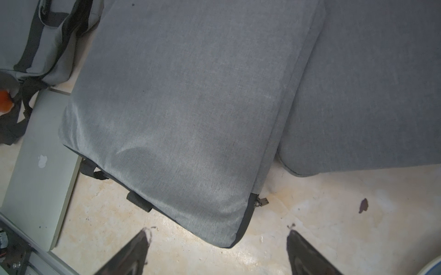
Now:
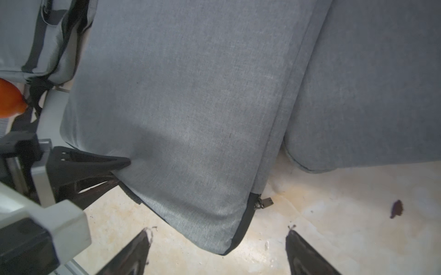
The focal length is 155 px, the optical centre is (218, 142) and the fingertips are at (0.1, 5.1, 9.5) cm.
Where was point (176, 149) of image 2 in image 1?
[181, 154]
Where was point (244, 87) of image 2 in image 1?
[247, 104]
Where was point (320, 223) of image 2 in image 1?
[305, 218]
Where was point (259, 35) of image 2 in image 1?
[259, 62]
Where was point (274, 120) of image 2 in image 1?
[271, 132]
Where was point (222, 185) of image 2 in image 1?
[225, 186]
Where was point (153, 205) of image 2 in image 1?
[164, 209]
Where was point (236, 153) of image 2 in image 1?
[239, 159]
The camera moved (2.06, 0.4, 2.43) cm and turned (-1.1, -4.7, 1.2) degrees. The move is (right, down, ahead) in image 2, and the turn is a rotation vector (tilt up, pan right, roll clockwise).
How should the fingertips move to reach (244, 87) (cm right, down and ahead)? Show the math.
In image 1: (247, 104)
Lens distortion: small
Corrected for the turn = (247, 104) rotated by (1.1, 4.7, -1.2) degrees = (260, 99)
Parallax in x = 260 - 244 = 16 px
Pixels from centre = 260 - 218 = 42 px
Depth = (focal length × move right - pixels from centre × move ahead) / parallax = (155 × 2.06 - 42 × 2.43) / 16 = (319.3 - 102.06) / 16 = 217.24 / 16 = 13.6 cm
Right of the camera ≈ 2.4 cm
Down from the camera ≈ -4.5 cm
Offset = (right, down, depth) - fingertips = (2.4, -4.5, 13.6) - (0.1, 5.1, 9.5) = (2.3, -9.6, 4.1) cm
Would the fingertips close on that exact spot? no
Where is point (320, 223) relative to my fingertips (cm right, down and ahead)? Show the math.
In image 1: (305, 218)
Lens distortion: small
Corrected for the turn = (305, 218) rotated by (1.1, 4.7, -1.2) degrees = (323, 216)
Parallax in y = 216 - 223 = -7 px, too small to triangulate
Depth ≈ 16.3 cm
Right of the camera ≈ 10.8 cm
Down from the camera ≈ 7.9 cm
Offset = (right, down, depth) - fingertips = (10.8, 7.9, 16.3) - (0.1, 5.1, 9.5) = (10.7, 2.8, 6.8) cm
Would the fingertips close on that exact spot? no
